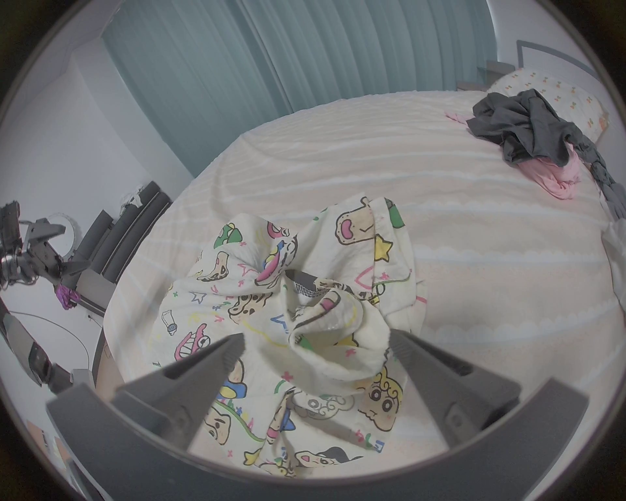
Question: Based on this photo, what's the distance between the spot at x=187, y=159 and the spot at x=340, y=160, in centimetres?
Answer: 232.2 centimetres.

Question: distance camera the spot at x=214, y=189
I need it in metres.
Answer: 0.464 metres.

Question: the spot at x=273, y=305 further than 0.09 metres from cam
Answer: Yes.

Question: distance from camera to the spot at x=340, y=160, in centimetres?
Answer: 31.8 centimetres.

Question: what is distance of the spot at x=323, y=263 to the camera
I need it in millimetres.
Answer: 124 millimetres.

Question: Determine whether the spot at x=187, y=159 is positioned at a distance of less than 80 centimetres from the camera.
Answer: No.

